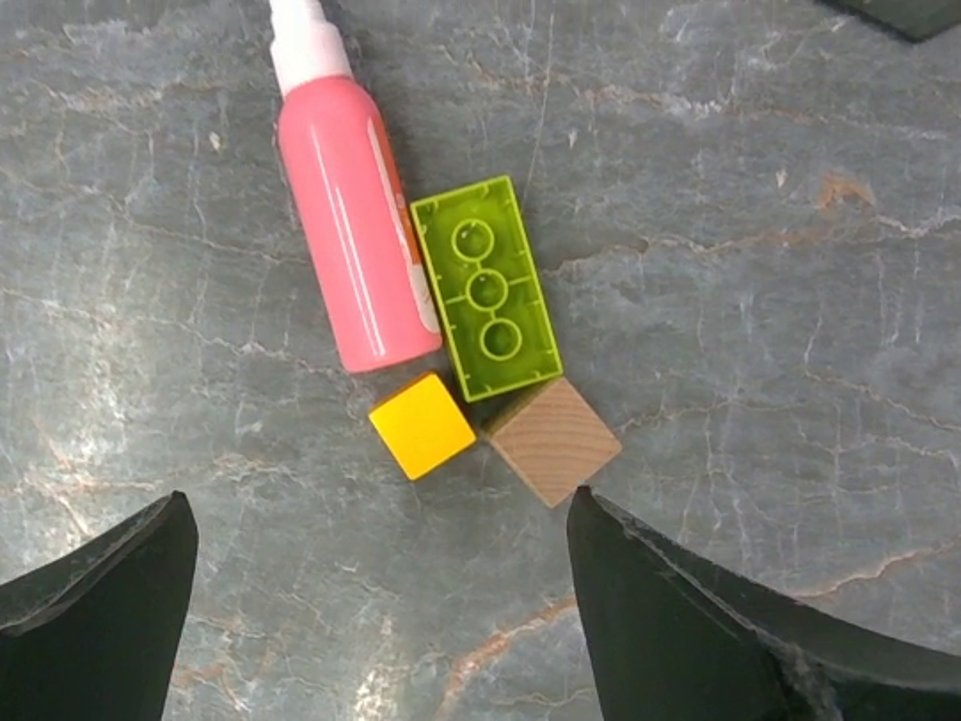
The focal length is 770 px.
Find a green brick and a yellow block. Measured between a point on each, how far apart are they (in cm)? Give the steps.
Green brick: at (473, 240), depth ≈ 24.4 cm
Yellow block: at (421, 423), depth ≈ 23.9 cm
Gap in the image plane ≈ 6.0 cm
Depth gap = 24.4 − 23.9 = 0.5 cm
Distance = √(gap in the image plane² + depth gap²) = √(6.0² + 0.5²) = 6.0 cm
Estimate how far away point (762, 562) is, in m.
0.272
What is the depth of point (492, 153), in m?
0.255
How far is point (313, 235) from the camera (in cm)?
23.5
